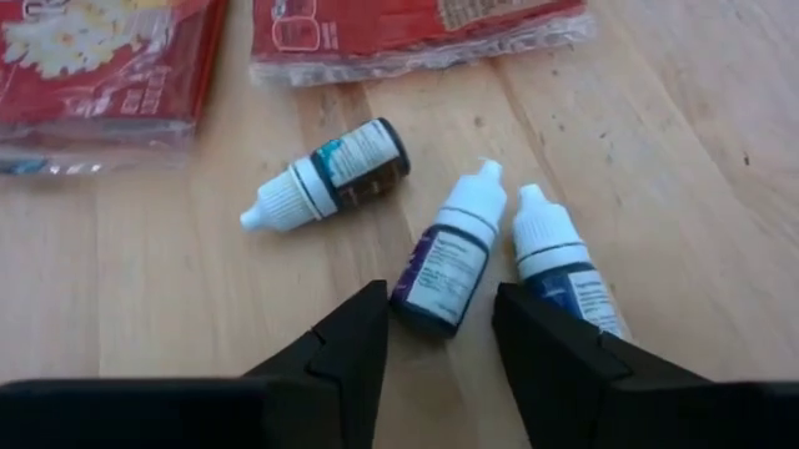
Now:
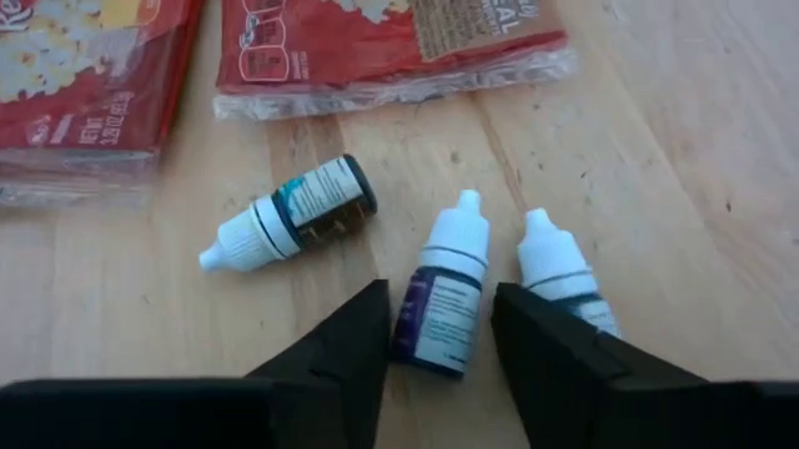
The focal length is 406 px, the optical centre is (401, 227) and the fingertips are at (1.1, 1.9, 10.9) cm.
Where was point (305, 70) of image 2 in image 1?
[334, 40]
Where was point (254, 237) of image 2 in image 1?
[295, 197]
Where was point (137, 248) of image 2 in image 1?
[178, 213]
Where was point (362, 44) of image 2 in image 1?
[388, 15]
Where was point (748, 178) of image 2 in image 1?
[765, 135]
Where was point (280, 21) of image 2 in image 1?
out of view
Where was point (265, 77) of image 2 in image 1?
[297, 47]
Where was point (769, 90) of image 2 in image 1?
[781, 52]
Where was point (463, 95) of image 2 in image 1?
[486, 61]
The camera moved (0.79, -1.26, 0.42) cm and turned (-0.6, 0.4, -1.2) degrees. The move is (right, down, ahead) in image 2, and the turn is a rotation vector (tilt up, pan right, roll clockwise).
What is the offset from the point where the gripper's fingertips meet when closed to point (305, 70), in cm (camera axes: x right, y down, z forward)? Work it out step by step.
In image 1: (334, 40)
Lens distortion: small
Corrected for the turn = (334, 40) rotated by (0.6, -0.4, 1.2) degrees = (335, 33)
Shift in y = 33 − 70 = -37 px
Pixels from centre = 33 − 227 = -194 px
Depth = (focal length × move down − pixels from centre × move ahead) ÷ shift = (406 × (-1.26) − (-194) × 0.42) ÷ (-37) = (-511.56 − (-81.48)) ÷ (-37) = -430.08 ÷ (-37) = 11.6 cm
Right of the camera = (x − centre x) × depth ÷ focal length = (305 − 401) × 11.6 ÷ 406 = -2.7 cm
Down from the camera = (y − centre y) × depth ÷ focal length = (70 − 227) × 11.6 ÷ 406 = -4.5 cm
Offset = (right, down, depth) − fingertips = (-2.7, -4.5, 11.6) − (1.1, 1.9, 10.9) = (-3.8, -6.4, 0.7) cm
Between the fingers? no
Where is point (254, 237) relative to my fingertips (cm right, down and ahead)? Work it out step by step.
In image 1: (295, 197)
Lens distortion: small
Corrected for the turn = (295, 197) rotated by (0.6, -0.4, 1.2) degrees = (293, 190)
Shift in y = 190 − 237 = -47 px
Pixels from centre = 190 − 227 = -37 px
Depth = (focal length × move down − pixels from centre × move ahead) ÷ shift = (406 × (-1.26) − (-37) × 0.42) ÷ (-47) = (-511.56 − (-15.54)) ÷ (-47) = -496.02 ÷ (-47) = 10.6 cm
Right of the camera = (x − centre x) × depth ÷ focal length = (254 − 401) × 10.6 ÷ 406 = -3.8 cm
Down from the camera = (y − centre y) × depth ÷ focal length = (237 − 227) × 10.6 ÷ 406 = 0.3 cm
Offset = (right, down, depth) − fingertips = (-3.8, 0.3, 10.6) − (1.1, 1.9, 10.9) = (-4.9, -1.6, -0.3) cm
Between the fingers? maybe
